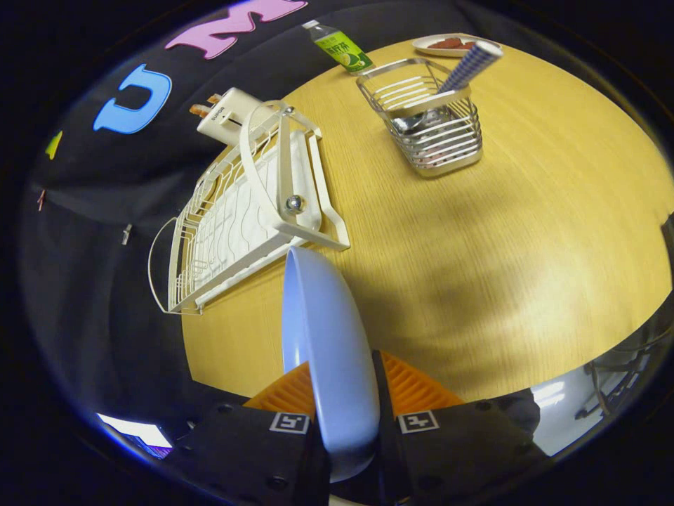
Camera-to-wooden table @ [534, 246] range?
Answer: 5 in
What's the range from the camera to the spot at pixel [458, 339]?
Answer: 6 in
